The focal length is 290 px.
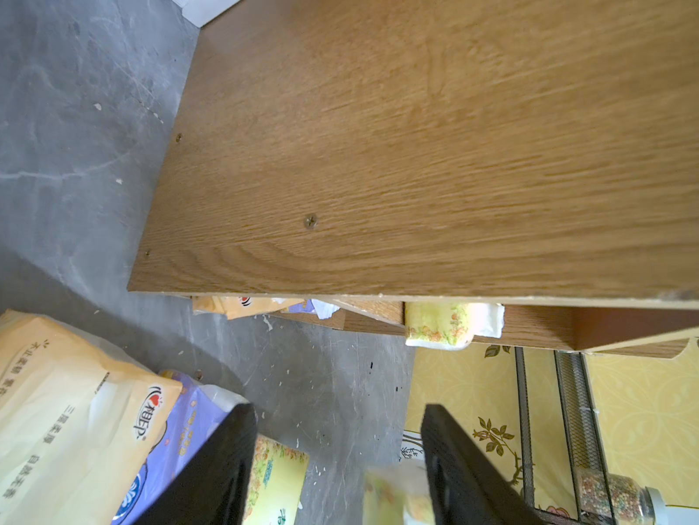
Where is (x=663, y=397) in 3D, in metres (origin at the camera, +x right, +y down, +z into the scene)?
(0.700, 0.281, 0.701)

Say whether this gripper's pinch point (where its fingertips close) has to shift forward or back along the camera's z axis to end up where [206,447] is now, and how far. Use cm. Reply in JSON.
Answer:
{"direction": "back", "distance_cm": 2.1}

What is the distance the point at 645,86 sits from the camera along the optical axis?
0.10 metres

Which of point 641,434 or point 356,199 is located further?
point 641,434

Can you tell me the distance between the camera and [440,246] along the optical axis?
0.11 m

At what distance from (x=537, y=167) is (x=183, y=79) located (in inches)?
11.66

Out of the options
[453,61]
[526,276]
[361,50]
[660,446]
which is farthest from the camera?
[660,446]

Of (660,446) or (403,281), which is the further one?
(660,446)

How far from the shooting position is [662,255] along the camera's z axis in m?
0.09

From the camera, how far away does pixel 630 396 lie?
0.72 m

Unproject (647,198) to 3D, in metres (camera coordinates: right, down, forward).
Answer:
(0.086, -0.017, 0.089)

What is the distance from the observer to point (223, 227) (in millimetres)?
179

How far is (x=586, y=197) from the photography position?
0.315 feet

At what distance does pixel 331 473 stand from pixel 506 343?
0.32 m

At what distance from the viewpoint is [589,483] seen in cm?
56.3

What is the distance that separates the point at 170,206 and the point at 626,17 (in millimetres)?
261

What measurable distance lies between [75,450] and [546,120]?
26.1 cm

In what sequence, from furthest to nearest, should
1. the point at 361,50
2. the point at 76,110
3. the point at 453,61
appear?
the point at 76,110, the point at 361,50, the point at 453,61

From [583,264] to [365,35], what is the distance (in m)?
0.15

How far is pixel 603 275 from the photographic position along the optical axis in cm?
8.9

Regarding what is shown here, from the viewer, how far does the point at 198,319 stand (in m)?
0.27

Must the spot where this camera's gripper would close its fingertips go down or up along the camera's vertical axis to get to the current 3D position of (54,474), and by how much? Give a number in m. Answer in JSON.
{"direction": "down", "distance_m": 0.052}

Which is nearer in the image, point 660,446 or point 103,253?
point 103,253

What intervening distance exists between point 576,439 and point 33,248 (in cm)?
88.4

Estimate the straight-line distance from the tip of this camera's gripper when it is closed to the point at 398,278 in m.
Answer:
0.05

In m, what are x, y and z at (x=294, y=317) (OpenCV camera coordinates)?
(-0.069, 0.063, 0.362)

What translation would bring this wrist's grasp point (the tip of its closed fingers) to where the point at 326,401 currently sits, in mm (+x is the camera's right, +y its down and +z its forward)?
(-32, 152, 360)
